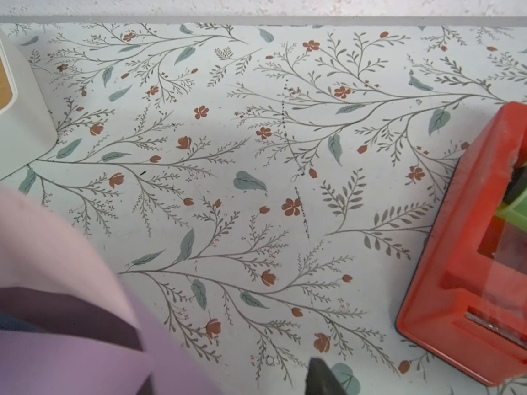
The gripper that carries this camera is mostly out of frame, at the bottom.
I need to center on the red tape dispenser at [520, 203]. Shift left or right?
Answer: right
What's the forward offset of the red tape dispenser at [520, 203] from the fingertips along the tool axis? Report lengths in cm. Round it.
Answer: roughly 9 cm
